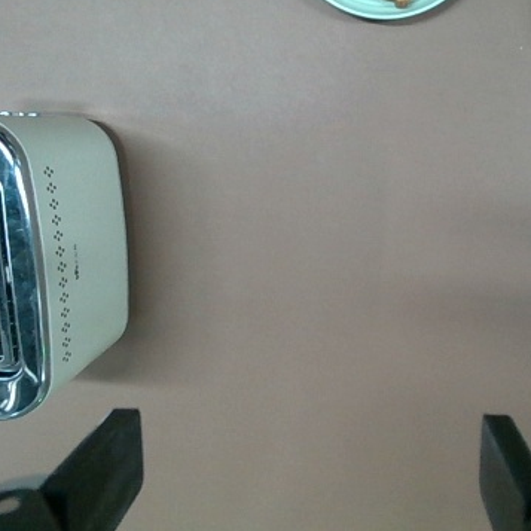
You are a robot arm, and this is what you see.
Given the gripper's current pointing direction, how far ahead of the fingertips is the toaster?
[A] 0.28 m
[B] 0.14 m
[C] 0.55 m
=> A
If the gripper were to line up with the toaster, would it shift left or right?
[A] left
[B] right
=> A
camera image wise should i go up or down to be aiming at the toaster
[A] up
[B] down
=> A
